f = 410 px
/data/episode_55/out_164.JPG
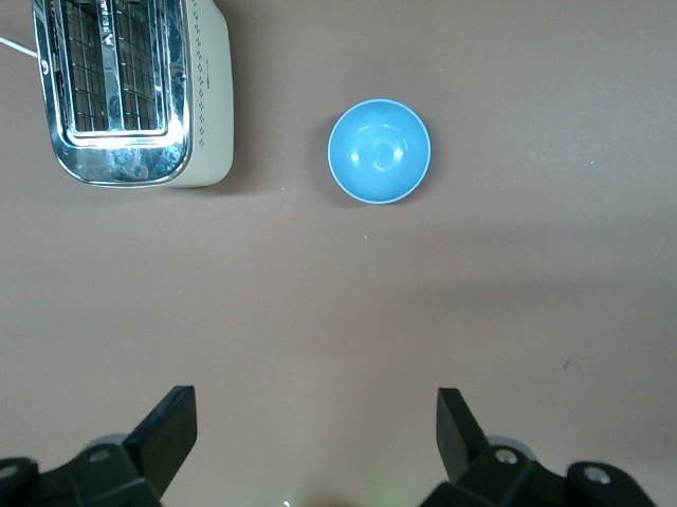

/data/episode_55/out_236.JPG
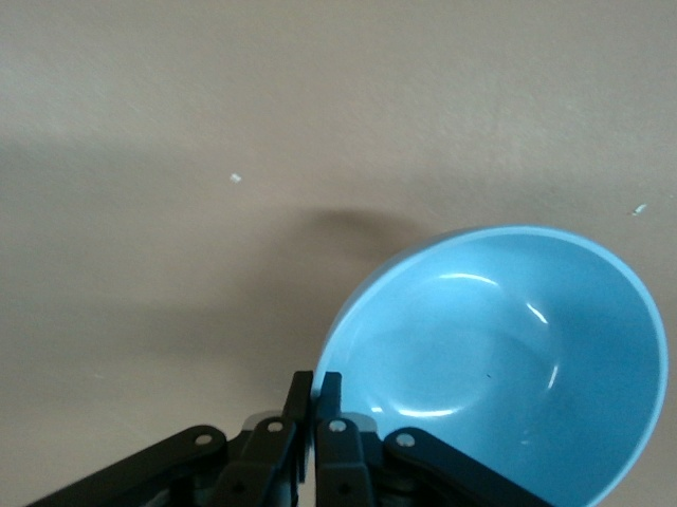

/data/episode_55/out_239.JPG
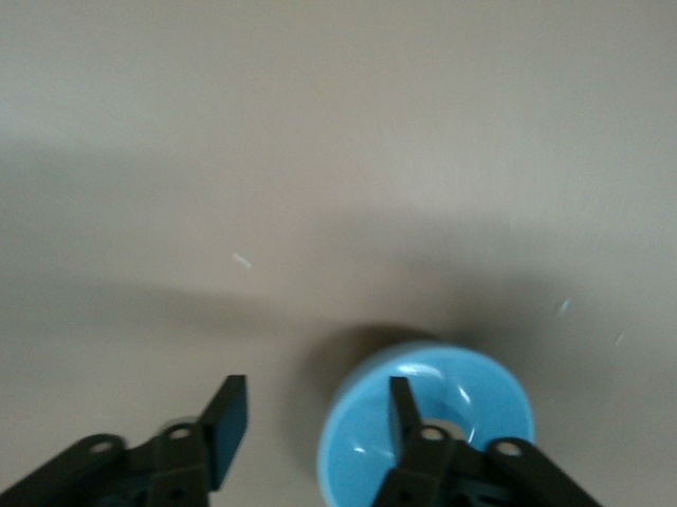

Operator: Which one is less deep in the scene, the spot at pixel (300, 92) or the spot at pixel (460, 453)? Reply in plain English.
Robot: Closer: the spot at pixel (460, 453)
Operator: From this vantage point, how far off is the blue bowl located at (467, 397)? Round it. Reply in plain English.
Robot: Looks like 0.26m.
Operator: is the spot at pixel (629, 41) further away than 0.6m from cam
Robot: No.
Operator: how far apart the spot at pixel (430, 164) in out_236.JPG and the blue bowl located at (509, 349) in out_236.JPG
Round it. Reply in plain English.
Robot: Around 0.10m, point to point.
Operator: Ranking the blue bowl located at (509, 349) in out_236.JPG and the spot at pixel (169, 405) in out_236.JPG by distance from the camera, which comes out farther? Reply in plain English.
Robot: The spot at pixel (169, 405) in out_236.JPG, by depth.
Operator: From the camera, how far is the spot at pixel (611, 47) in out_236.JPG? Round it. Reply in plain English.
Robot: The depth is 0.21m.
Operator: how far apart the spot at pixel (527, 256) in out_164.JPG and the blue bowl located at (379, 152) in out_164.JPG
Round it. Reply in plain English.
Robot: Straight line: 0.27m.
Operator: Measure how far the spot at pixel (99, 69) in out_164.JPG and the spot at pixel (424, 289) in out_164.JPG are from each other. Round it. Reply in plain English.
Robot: approx 0.50m
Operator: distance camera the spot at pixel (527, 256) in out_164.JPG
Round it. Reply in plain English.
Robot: I'd estimate 0.61m.
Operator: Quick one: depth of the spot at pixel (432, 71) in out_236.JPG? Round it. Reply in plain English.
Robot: The spot at pixel (432, 71) in out_236.JPG sits about 0.20m away.
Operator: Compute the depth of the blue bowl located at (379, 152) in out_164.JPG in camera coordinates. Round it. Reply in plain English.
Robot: Its depth is about 0.57m.
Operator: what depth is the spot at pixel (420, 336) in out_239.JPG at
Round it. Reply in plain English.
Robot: About 0.28m.
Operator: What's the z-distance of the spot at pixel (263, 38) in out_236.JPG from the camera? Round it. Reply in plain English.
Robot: Roughly 0.19m from the viewpoint.
